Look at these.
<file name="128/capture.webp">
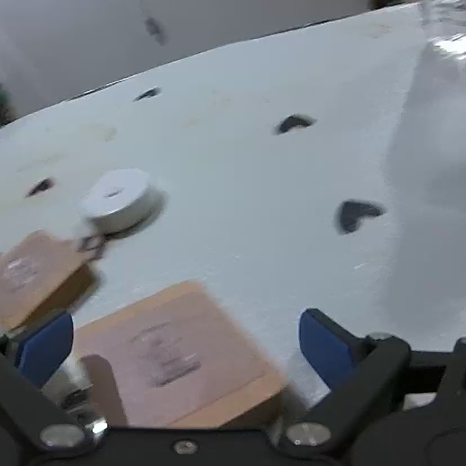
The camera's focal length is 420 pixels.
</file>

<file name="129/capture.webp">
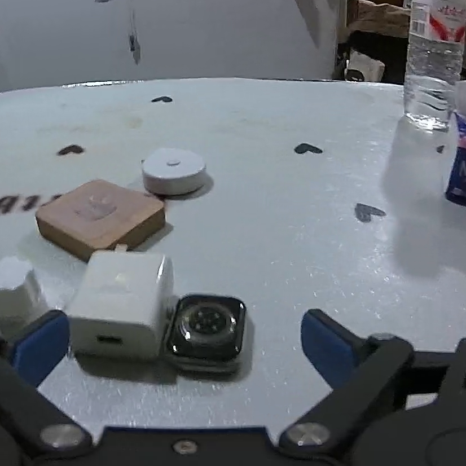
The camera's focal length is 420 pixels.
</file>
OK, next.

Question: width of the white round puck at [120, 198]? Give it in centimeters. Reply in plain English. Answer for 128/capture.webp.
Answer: In reality, the white round puck at [120, 198] is 4.8 cm wide.

